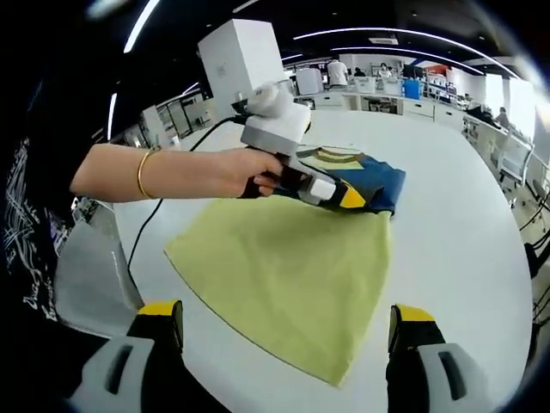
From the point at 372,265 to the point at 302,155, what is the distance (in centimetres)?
34.7

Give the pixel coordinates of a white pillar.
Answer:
[245, 56]

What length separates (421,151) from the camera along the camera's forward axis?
1.237 ft

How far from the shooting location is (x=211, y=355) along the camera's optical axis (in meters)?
0.149

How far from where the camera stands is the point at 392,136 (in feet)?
1.584

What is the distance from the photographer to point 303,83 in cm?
185.2

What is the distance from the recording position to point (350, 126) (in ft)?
2.003

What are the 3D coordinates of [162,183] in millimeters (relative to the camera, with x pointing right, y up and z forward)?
(-128, 39, 159)

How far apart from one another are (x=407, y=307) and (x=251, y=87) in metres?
2.883

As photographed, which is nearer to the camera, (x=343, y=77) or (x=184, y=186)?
(x=184, y=186)

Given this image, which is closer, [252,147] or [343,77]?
[252,147]

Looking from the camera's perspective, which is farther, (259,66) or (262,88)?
(259,66)

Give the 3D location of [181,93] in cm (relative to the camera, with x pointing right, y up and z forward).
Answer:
(-335.9, 420.1, 416.6)

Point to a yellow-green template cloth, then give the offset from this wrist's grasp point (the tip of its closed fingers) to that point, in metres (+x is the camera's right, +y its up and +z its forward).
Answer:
(284, 267), offset (-0.010, -0.003, 0.095)

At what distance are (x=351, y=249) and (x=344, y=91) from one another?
2.432 meters

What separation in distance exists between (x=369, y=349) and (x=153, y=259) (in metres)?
0.381

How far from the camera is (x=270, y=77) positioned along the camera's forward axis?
87.84 inches

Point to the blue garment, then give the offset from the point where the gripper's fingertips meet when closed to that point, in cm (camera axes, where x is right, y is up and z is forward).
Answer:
[382,182], offset (17.3, 12.5, 16.6)

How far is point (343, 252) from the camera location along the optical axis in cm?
21.9

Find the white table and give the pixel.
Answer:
[464,241]

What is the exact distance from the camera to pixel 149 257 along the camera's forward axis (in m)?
0.294
